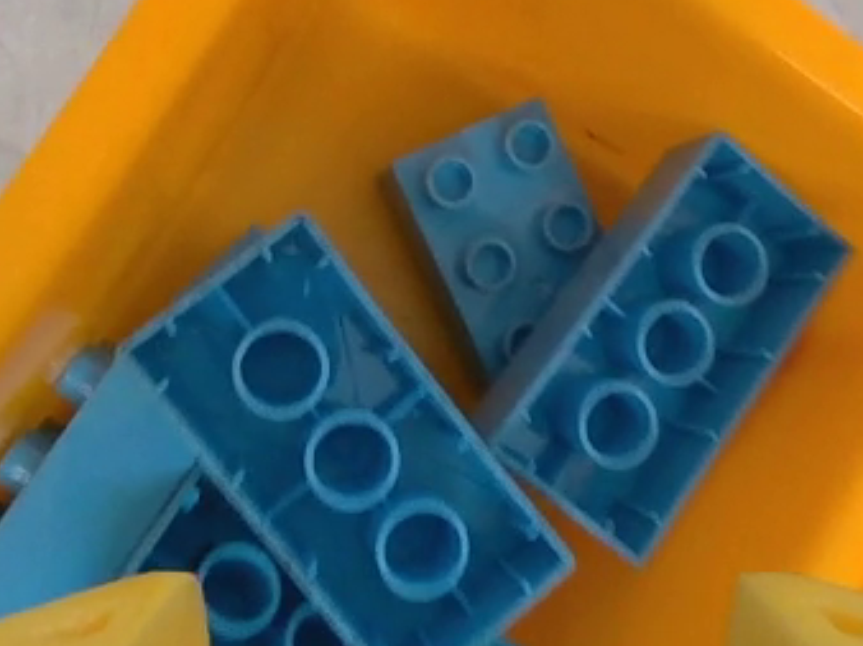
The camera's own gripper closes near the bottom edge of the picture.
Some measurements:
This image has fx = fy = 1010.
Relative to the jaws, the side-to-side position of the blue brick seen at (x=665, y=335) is 1.3 inches to the right.
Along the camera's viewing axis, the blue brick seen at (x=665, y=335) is 6.4 inches out.
